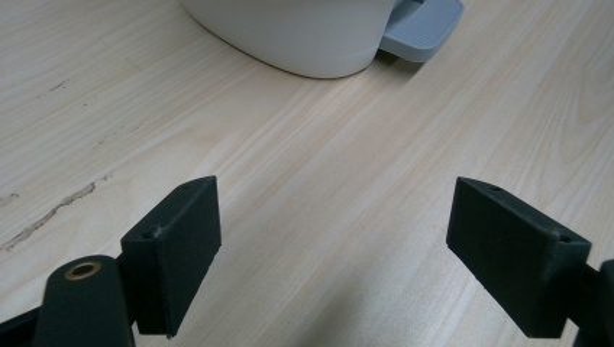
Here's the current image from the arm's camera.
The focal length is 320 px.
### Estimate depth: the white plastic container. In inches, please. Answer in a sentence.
In camera coordinates, the white plastic container has a depth of 7.4 inches.

